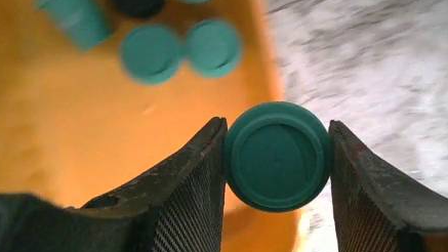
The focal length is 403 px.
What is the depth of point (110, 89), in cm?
27.0
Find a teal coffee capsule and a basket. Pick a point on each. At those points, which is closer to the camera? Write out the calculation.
Teal coffee capsule: at (277, 156), depth ≈ 13.0 cm
Basket: at (30, 108), depth ≈ 25.6 cm
Depths: 13.0 < 25.6
Closer: teal coffee capsule
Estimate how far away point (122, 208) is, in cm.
7.1
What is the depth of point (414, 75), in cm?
32.5
